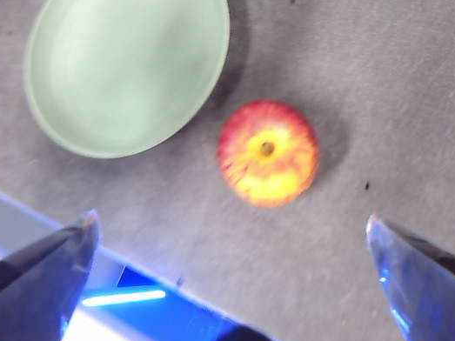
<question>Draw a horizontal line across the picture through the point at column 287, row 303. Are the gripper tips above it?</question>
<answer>Yes.</answer>
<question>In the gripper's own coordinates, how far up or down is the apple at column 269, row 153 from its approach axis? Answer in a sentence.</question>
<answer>The up/down move of the end effector in its own frame that lines it up with the apple at column 269, row 153 is 2.1 cm down.</answer>
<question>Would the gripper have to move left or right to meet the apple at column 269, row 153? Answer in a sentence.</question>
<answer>To reach the apple at column 269, row 153, the hand has to go right.</answer>
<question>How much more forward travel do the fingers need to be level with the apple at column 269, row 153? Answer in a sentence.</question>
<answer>Ignoring sideways offset, the apple at column 269, row 153 is ahead of the fingertips along the gripper's pointing direction by 11.9 cm.</answer>
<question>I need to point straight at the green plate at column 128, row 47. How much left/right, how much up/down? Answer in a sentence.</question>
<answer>Centering the claw on the green plate at column 128, row 47 means moving it 10.2 cm to the left and 2.8 cm up.</answer>
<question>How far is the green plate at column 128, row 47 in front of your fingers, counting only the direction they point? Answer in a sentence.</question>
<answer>The remaining forward travel before the fingers are even with the green plate at column 128, row 47 is 26.8 cm.</answer>
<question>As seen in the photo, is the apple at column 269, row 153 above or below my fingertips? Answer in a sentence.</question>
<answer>The apple at column 269, row 153 appears above the fingertips in the photo.</answer>
